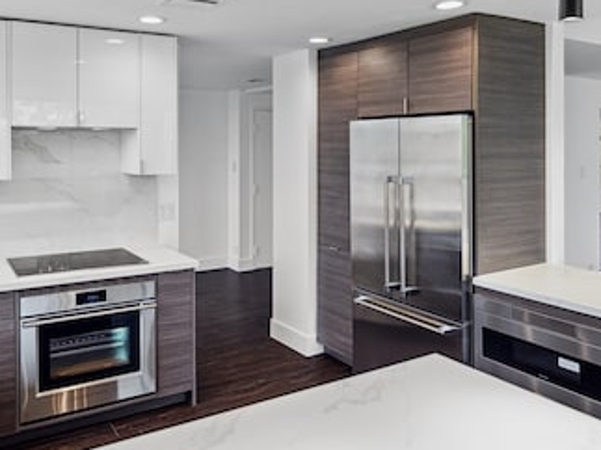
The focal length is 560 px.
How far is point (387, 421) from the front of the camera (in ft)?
4.17

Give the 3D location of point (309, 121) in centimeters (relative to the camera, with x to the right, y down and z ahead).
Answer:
(5, -74, 399)

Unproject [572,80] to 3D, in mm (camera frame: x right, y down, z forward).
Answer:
(2707, -1491, 5996)

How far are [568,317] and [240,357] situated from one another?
220cm

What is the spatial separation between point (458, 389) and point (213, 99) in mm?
5456

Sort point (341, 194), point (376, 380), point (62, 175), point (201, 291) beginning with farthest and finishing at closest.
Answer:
point (201, 291) > point (341, 194) > point (62, 175) > point (376, 380)

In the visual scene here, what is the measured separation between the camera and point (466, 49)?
3.00 meters

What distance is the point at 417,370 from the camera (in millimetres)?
1572

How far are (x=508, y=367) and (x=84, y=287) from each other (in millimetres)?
2114

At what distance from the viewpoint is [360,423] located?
1.25 metres

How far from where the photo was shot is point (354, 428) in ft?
4.03

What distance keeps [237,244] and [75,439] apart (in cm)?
399

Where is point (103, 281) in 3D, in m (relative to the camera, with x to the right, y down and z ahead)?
(-1.01, 0.29, 2.80)

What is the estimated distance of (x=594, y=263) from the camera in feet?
20.9

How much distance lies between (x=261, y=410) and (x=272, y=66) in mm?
3659

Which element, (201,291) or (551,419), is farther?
(201,291)

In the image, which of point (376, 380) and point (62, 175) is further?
point (62, 175)

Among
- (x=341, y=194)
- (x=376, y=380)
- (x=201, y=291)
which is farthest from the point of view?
(x=201, y=291)

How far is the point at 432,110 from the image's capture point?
3.18 metres

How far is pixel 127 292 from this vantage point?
2.89m

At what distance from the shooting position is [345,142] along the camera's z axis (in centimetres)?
376

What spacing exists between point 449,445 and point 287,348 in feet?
10.5
